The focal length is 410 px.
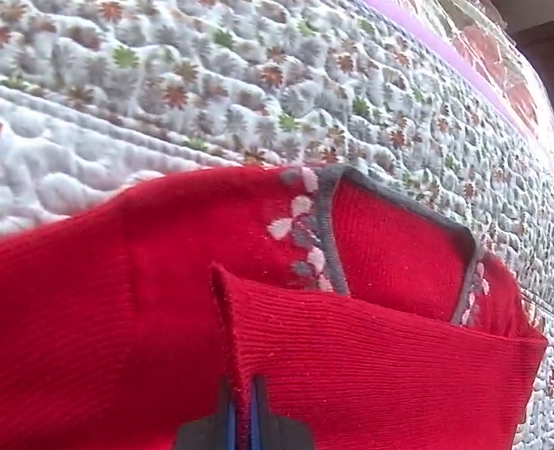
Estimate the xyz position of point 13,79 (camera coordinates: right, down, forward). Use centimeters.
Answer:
(-12.1, -7.4, 15.5)

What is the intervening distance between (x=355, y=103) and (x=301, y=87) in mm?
42

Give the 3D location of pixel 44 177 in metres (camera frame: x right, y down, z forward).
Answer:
(-0.105, -0.024, 0.164)

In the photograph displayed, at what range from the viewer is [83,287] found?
0.535 feet

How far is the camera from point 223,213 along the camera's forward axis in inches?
8.11

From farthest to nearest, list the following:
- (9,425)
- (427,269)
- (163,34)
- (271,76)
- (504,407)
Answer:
(504,407), (427,269), (271,76), (163,34), (9,425)

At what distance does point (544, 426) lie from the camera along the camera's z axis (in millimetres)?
478

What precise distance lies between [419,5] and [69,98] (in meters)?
1.03

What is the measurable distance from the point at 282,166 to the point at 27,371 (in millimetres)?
165

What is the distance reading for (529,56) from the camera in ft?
4.27

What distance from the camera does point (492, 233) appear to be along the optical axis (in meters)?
0.35

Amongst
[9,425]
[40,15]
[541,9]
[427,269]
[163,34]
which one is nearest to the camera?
[9,425]

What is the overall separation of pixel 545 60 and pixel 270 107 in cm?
160.1

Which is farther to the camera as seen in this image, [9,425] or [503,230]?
[503,230]

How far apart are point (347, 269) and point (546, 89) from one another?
149.5cm

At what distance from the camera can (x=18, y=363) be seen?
139mm

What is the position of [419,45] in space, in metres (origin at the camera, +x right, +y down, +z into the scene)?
(0.119, -0.151, 0.302)

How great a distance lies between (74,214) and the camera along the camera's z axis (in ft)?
0.56

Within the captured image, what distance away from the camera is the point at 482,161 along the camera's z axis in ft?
1.11

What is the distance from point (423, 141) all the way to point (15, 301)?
0.921ft

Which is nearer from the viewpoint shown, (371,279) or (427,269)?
(371,279)

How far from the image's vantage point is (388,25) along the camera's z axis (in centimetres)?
28.5
